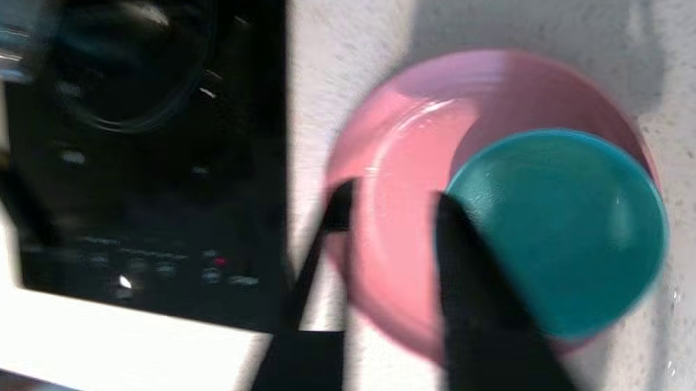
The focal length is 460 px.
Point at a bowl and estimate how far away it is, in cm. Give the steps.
Position in the image: (559, 230)
Edges: (513, 135), (632, 308)
Size in the image = sqrt((632 - 513)^2 + (308 - 135)^2) = 210 px
Actual size ≈ 10.7 cm
Distance = focal length * actual size / size in the image = 460 * 10.7 / 210 = 23.4 cm
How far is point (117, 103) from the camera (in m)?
0.369
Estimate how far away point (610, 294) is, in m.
0.239
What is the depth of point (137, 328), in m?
0.416
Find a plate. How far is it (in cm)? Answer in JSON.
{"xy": [404, 139], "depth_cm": 29.8}
